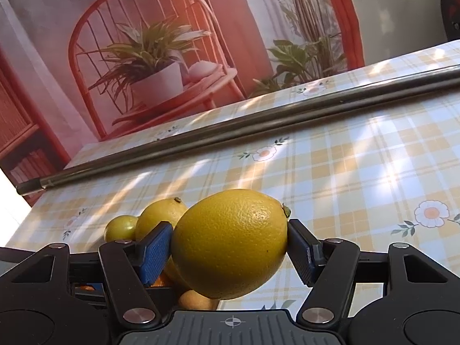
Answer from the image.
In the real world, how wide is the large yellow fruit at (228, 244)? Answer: 1.8 in
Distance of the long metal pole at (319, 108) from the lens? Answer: 14.8 in
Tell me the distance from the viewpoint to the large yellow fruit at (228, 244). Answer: 4.4 in
